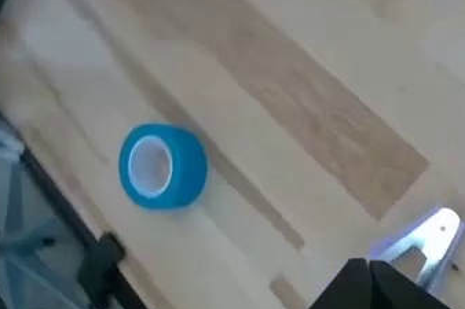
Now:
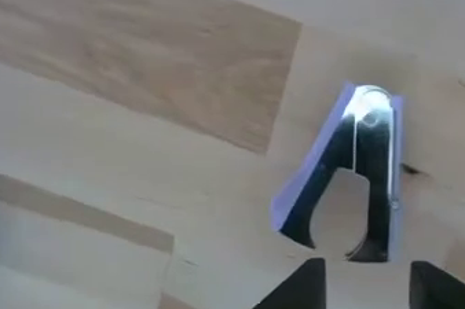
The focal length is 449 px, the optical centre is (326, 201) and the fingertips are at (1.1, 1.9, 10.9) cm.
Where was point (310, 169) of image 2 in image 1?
[398, 240]
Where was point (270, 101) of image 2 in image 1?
[395, 195]
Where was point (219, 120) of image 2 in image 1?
[364, 193]
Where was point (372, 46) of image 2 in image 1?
[461, 190]
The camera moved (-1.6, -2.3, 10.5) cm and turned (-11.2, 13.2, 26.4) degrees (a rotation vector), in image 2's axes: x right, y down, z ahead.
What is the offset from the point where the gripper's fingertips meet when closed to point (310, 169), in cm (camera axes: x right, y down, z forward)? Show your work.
Same point in image 1: (398, 240)
Lens distortion: small
With the camera's turn undone = (398, 240) rotated by (11.2, -13.2, -26.4) degrees = (287, 142)
Parallax in y = 142 − 169 = -27 px
Pixels from centre = 142 − 201 = -59 px
Depth = (focal length × move down − pixels from centre × move ahead) ÷ parallax = (449 × (-2.3) − (-59) × 10.5) ÷ (-27) = (-1032.7 − (-619.5)) ÷ (-27) = -413.2 ÷ (-27) = 15.3 cm
Right of the camera = (x − centre x) × depth ÷ focal length = (310 − 326) × 15.3 ÷ 449 = -0.5 cm
Down from the camera = (y − centre y) × depth ÷ focal length = (169 − 201) × 15.3 ÷ 449 = -1.1 cm
Offset = (right, down, depth) − fingertips = (-0.5, -1.1, 15.3) − (1.1, 1.9, 10.9) = (-1.6, -3.0, 4.4) cm
Would closing now pinch that exact spot? no
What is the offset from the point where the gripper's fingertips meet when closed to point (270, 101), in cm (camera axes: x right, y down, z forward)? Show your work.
Same point in image 1: (395, 195)
Lens distortion: small
With the camera's turn undone = (395, 195) rotated by (11.2, -13.2, -26.4) degrees = (264, 102)
Parallax in x = 264 − 270 = -6 px, too small to triangulate
Depth ≈ 15.1 cm
Right of the camera = (x − centre x) × depth ÷ focal length = (270 − 326) × 15.1 ÷ 449 = -1.9 cm
Down from the camera = (y − centre y) × depth ÷ focal length = (101 − 201) × 15.1 ÷ 449 = -3.4 cm
Offset = (right, down, depth) − fingertips = (-1.9, -3.4, 15.1) − (1.1, 1.9, 10.9) = (-3.0, -5.3, 4.2) cm
Would closing now pinch that exact spot? no
